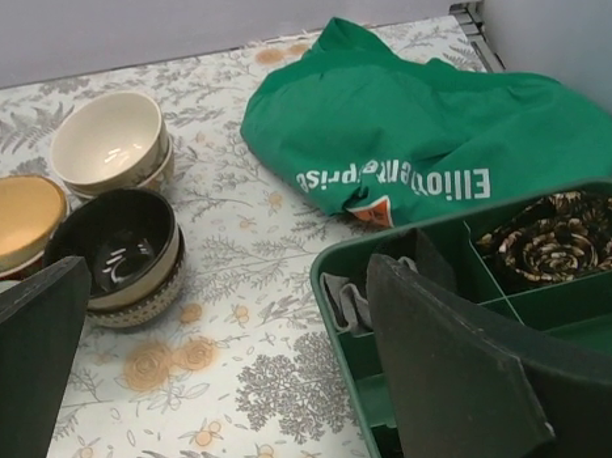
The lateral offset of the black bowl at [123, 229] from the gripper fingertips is 9 cm left.
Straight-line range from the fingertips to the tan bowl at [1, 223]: 40 cm.
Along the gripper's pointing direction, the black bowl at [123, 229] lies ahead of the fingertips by 19 cm.
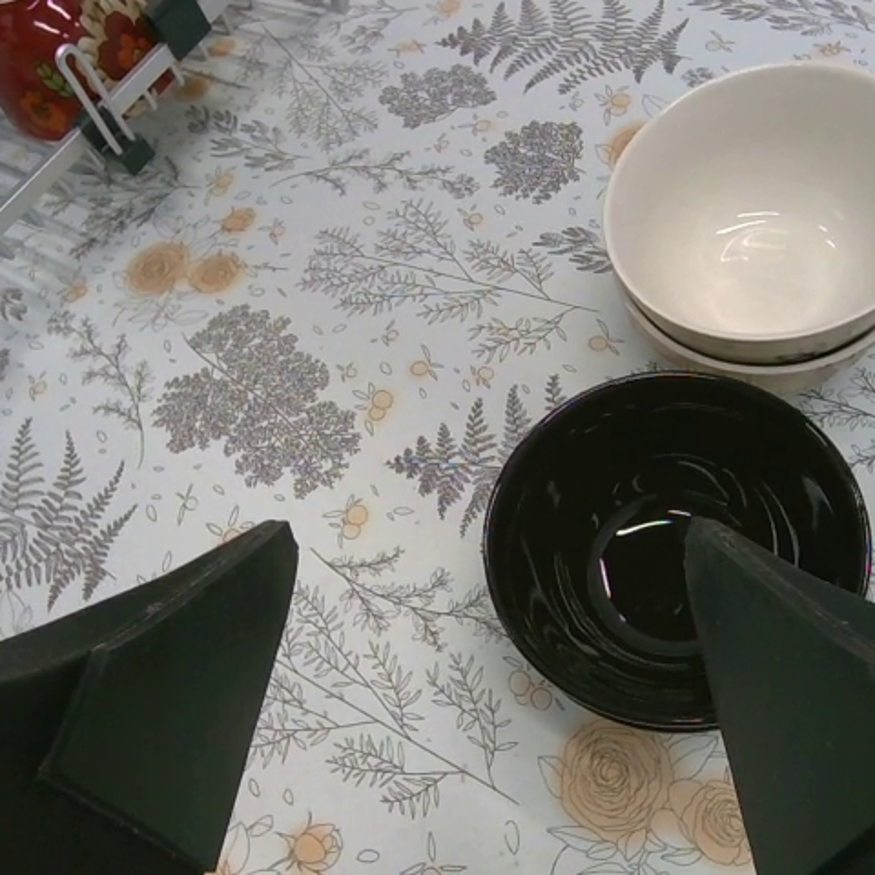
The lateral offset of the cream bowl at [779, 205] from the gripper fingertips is 12 cm right.
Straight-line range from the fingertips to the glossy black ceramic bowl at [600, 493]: 12 cm.
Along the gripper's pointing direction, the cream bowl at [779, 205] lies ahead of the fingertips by 18 cm.
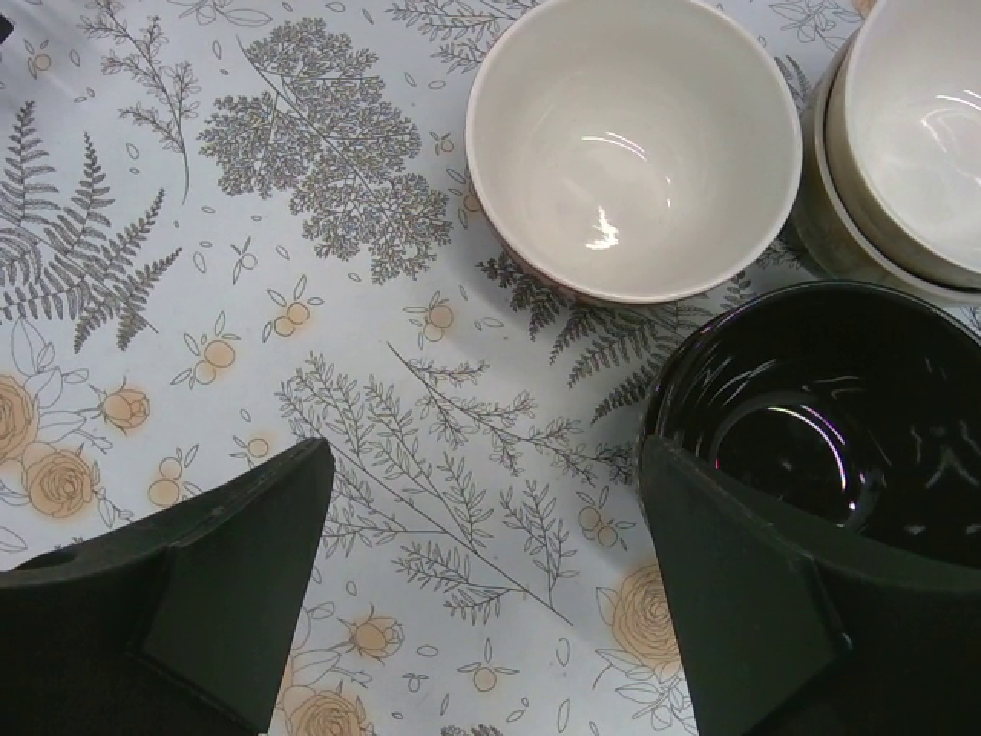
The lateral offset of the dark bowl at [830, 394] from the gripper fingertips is 12 cm right.
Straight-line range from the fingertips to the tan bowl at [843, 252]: 16 cm.
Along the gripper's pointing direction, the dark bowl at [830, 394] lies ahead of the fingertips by 5 cm.
